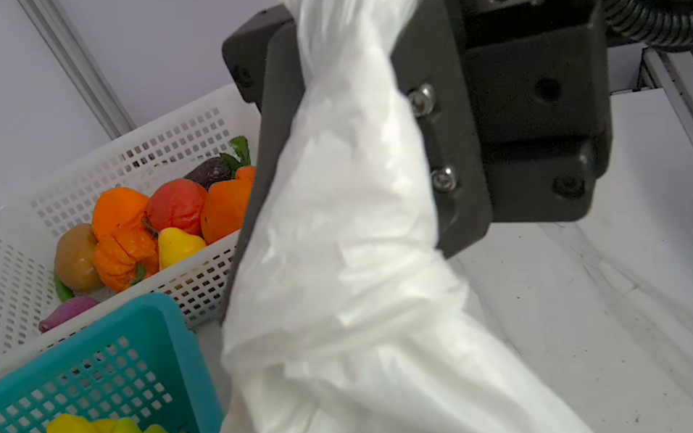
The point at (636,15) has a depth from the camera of 169 mm.
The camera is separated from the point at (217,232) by 491 mm.
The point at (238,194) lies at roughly 496 mm from the camera.
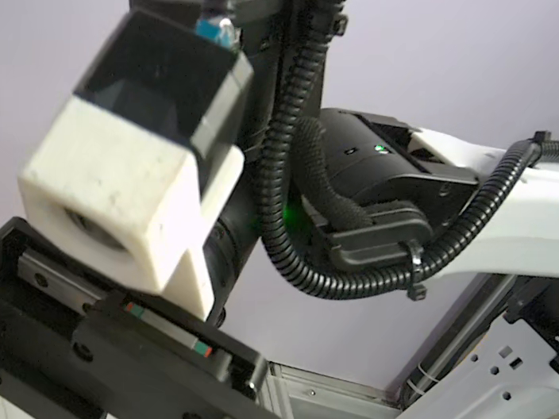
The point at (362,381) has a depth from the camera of 893 mm.
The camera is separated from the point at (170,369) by 156 mm.
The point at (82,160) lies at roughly 95 mm from the camera.
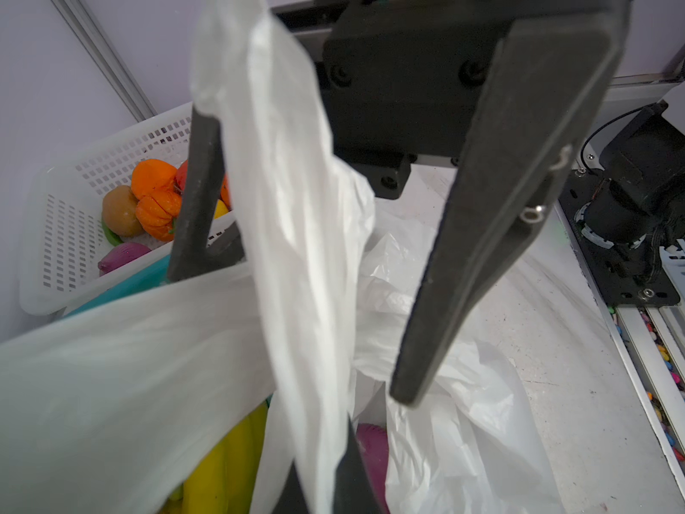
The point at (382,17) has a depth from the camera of 75 mm.
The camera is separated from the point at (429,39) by 69 mm.
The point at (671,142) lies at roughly 277 mm from the camera.
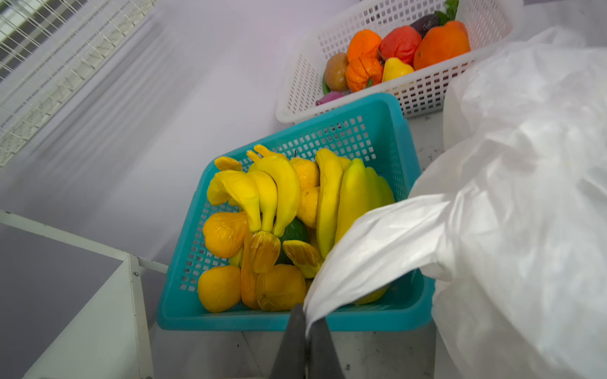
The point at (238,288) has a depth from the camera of 345 mm.
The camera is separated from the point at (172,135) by 425 mm.
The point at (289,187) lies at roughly 285 mm from the camera.
